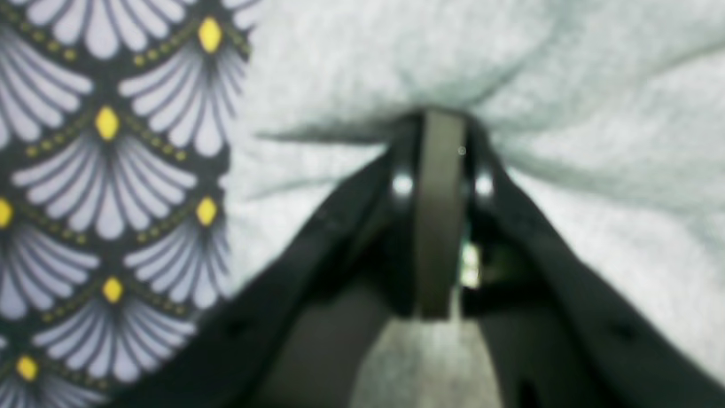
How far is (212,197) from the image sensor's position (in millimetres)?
118

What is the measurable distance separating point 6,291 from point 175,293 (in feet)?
0.11

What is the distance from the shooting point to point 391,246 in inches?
3.88

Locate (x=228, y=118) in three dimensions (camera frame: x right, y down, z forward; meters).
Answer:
(-0.029, -0.019, 0.112)

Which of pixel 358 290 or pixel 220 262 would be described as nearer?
pixel 358 290

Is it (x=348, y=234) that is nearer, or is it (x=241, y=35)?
(x=348, y=234)

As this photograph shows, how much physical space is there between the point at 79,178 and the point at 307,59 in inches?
2.31

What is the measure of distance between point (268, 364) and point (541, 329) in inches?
1.56

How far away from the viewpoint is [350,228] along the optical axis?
0.282 feet

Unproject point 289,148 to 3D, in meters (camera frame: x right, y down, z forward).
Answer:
(-0.015, -0.012, 0.105)

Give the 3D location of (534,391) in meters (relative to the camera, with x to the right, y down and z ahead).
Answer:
(0.028, 0.030, 0.076)

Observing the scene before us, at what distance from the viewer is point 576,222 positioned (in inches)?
4.62

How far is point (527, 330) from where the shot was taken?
0.08 m

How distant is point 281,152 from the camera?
0.11 m

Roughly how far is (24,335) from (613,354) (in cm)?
12.9

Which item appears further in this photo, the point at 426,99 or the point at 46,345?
the point at 46,345

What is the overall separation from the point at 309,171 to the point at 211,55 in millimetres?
32

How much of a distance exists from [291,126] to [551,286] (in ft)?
0.20

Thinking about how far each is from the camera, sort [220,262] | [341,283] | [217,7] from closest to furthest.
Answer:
[341,283], [217,7], [220,262]

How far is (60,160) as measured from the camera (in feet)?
0.36

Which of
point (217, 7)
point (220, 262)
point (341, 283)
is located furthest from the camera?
point (220, 262)

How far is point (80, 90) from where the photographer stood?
4.17 inches

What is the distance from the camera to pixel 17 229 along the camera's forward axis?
0.379ft
